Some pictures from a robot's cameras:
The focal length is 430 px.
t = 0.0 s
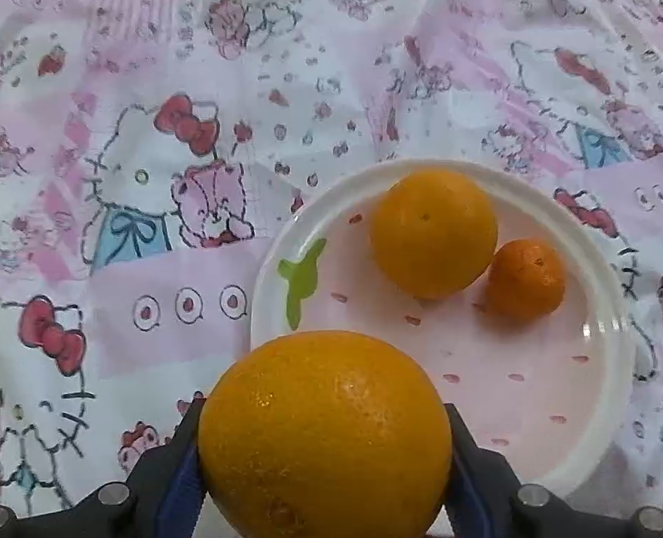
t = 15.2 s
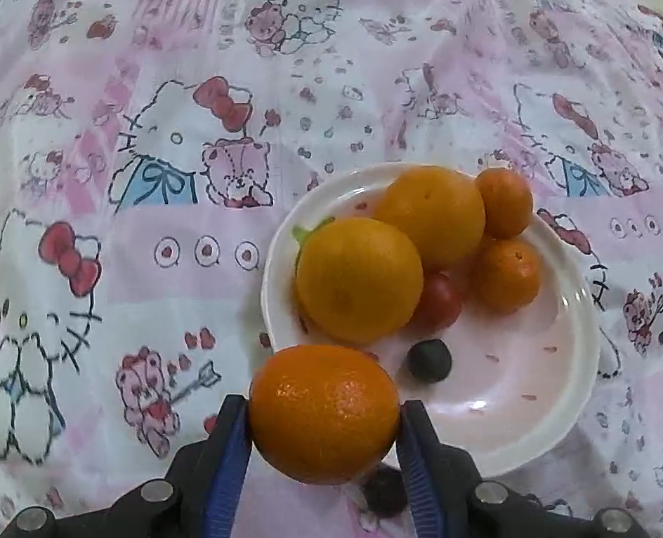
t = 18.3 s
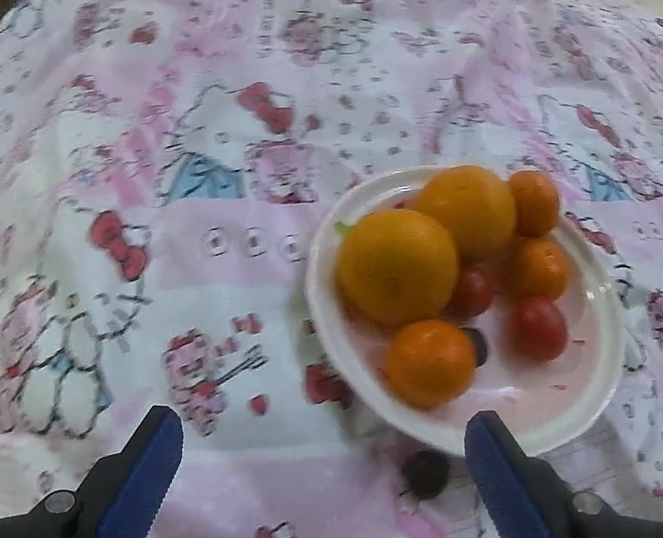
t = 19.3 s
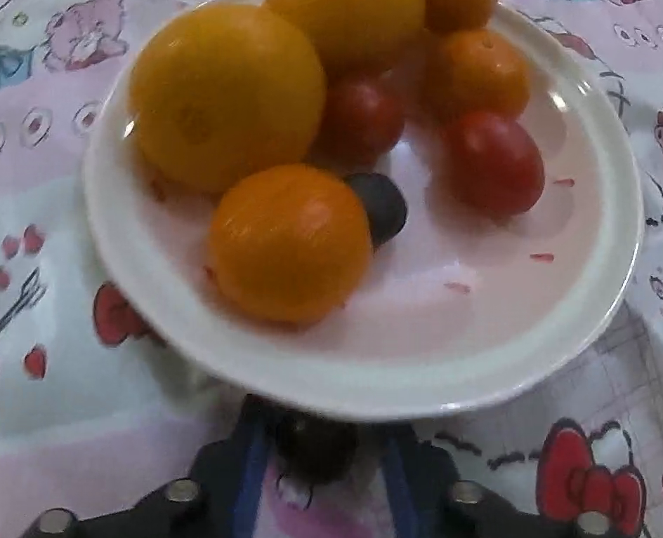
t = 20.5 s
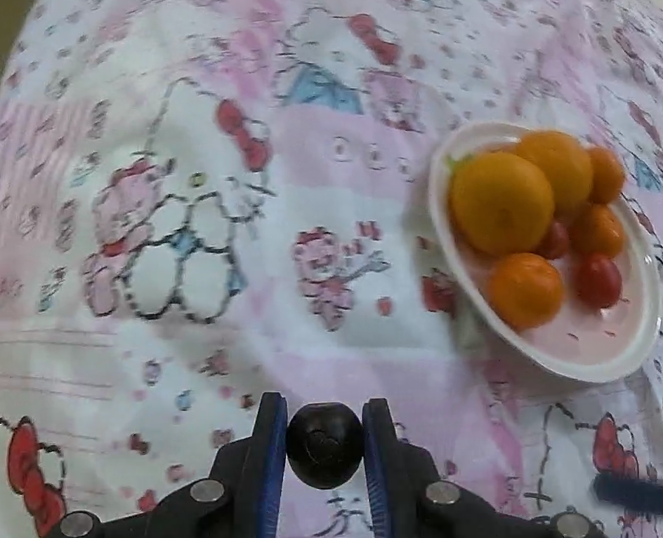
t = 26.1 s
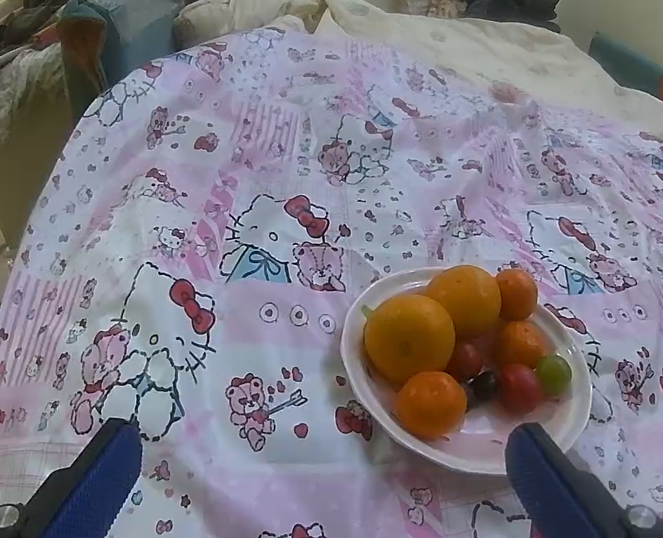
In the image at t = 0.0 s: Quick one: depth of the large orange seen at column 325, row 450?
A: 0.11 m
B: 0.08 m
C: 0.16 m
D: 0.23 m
B: 0.08 m
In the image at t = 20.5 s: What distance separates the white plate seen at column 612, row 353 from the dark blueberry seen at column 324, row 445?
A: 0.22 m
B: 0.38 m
A: 0.22 m
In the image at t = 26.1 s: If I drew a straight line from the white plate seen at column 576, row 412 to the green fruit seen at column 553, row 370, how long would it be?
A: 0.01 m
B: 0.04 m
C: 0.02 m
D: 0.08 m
B: 0.04 m
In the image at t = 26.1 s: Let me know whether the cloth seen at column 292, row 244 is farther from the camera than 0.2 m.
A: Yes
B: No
A: Yes
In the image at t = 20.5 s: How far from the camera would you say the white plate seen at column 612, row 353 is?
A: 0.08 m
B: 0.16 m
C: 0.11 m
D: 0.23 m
D: 0.23 m
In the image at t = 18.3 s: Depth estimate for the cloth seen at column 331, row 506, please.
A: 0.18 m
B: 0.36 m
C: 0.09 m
A: 0.18 m
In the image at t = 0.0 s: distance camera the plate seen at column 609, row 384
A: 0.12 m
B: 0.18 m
B: 0.18 m
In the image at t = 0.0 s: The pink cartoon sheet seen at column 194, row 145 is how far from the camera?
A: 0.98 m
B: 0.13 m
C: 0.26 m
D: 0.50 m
C: 0.26 m
